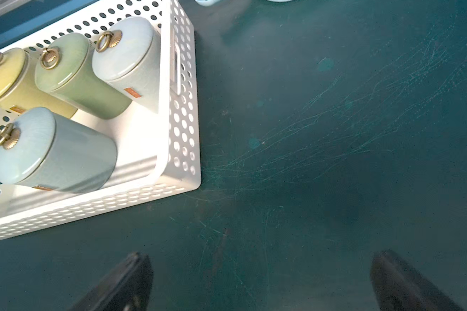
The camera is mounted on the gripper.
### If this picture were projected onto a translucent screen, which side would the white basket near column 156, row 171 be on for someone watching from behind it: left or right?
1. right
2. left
1

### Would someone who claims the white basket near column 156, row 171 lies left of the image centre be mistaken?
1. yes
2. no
2

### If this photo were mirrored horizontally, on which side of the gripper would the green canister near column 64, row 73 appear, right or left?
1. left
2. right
2

